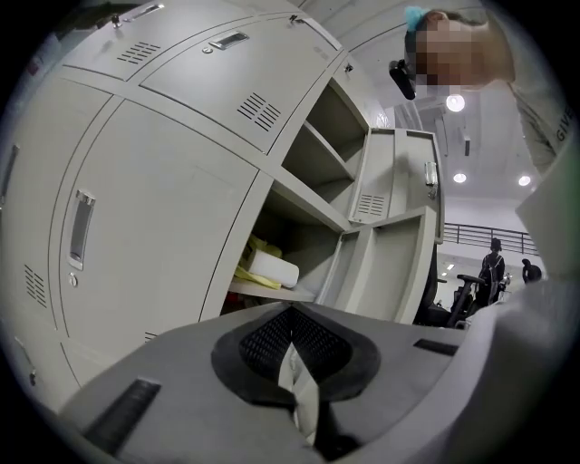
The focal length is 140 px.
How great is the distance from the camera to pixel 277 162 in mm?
229

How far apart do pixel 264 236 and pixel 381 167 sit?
549 millimetres

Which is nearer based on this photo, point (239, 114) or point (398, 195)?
point (239, 114)

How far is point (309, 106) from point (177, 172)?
1.026 ft

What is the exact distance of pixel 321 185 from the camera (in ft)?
1.976

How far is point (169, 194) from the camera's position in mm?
144

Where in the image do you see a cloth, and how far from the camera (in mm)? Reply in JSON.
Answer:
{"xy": [264, 280], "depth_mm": 315}

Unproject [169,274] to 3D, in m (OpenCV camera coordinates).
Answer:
(-0.170, 0.059, 0.152)

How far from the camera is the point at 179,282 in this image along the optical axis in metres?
0.161

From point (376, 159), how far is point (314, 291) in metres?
0.499

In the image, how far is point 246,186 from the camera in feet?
0.667

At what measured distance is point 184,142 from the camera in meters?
0.143

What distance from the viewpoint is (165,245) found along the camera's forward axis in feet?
0.485

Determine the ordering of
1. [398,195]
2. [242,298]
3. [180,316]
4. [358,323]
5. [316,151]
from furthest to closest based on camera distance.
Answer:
[242,298] → [316,151] → [398,195] → [180,316] → [358,323]

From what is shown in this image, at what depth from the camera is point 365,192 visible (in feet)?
1.256

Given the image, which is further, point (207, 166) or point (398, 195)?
point (398, 195)

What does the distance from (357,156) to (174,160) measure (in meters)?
0.605

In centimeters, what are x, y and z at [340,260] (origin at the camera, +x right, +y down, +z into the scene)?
(13.9, 7.8, 36.2)
